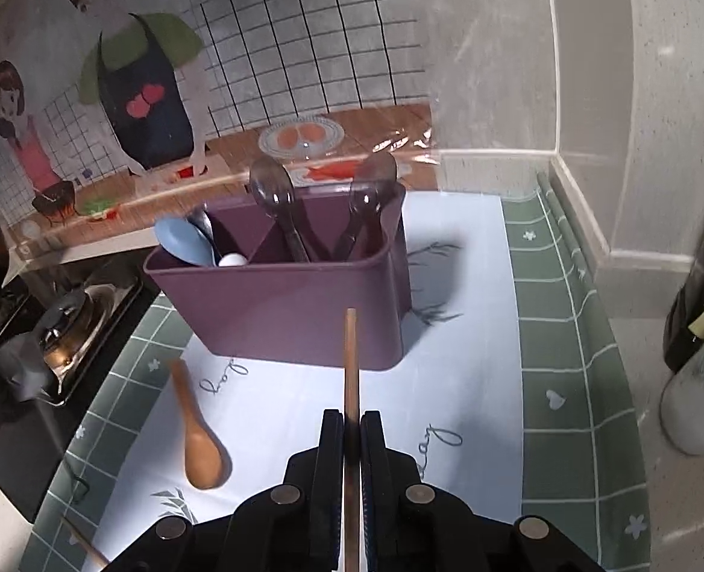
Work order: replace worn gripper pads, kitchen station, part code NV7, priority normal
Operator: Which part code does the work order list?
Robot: NV7
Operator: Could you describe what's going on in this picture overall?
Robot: A black two-fingered gripper holds a thin wooden stick upright over a kitchen counter. In front of it is a purple holder with several utensils in it, and a wooden spoon lies on the cloth nearby. A stove is on the left, and the wall behind has a cartoon kitchen design.
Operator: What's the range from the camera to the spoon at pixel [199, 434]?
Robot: Approximately 25.0 cm
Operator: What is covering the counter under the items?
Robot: A white and green patterned cloth
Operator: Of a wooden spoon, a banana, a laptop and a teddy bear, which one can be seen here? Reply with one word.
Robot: Spoon
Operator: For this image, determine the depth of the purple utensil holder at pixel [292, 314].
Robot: Approximately 24.3 cm
